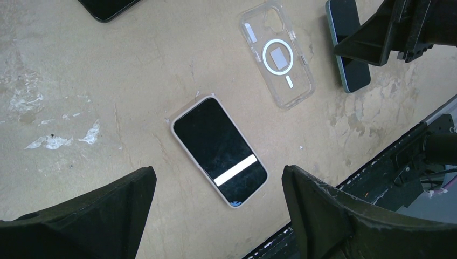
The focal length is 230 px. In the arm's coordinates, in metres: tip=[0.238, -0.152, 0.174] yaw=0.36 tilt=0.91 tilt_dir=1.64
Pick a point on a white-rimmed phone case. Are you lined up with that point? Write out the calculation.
White-rimmed phone case: pixel (189, 109)
Spot straight below the gripper: (181, 154)
Offset right in the image ~ 0.008 m
Offset up in the image ~ 0.057 m
Image right, in the arm's axes = (cos(yaw), sin(yaw)) = (cos(0.36), sin(0.36)) = (0.936, 0.352)
Image up, in the arm's axes = (-sin(yaw), cos(yaw)) = (-0.352, 0.936)
Move = offset right * image right + offset up * image up = 0.008 * (0.936, 0.352) + 0.057 * (-0.352, 0.936) = (-0.013, 0.056) m
Target = tip + move = (0.238, -0.152) + (-0.013, 0.056) = (0.225, -0.096) m
Distance to move = sqrt((-0.013)**2 + 0.056**2) = 0.057 m
Lined up (within 0.02 m)? 0.057 >= 0.02, so no
